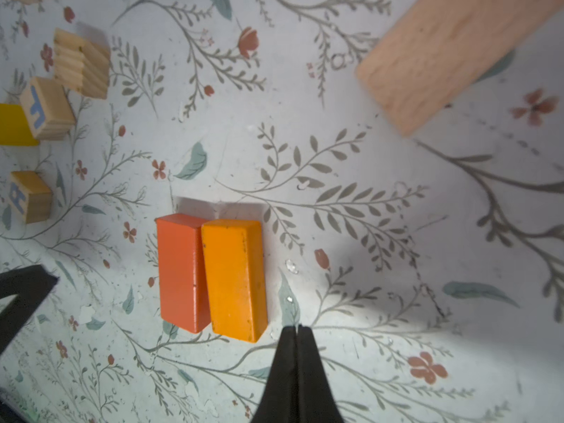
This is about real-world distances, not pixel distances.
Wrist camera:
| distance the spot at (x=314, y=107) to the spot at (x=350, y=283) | 7.7 cm |
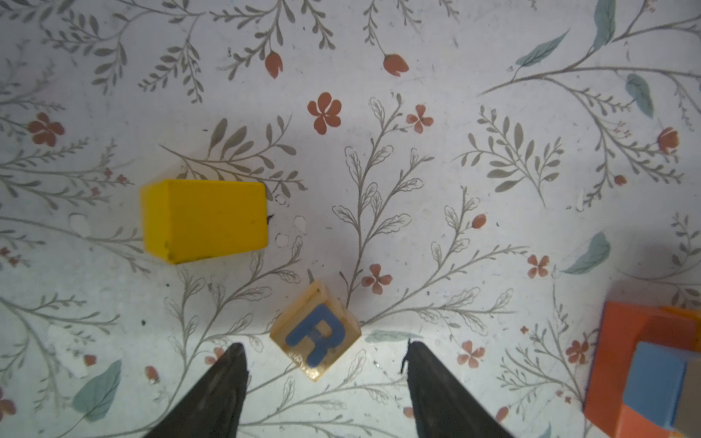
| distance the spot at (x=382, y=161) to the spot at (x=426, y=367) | 8.1 cm |
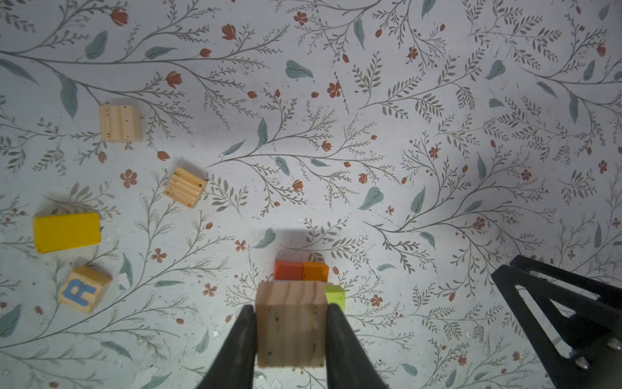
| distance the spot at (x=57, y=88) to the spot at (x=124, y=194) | 11.4 cm |
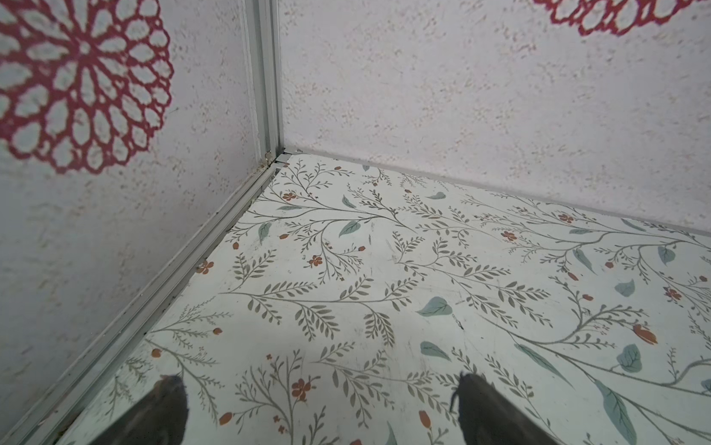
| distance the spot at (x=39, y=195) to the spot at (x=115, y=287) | 11.0 cm |
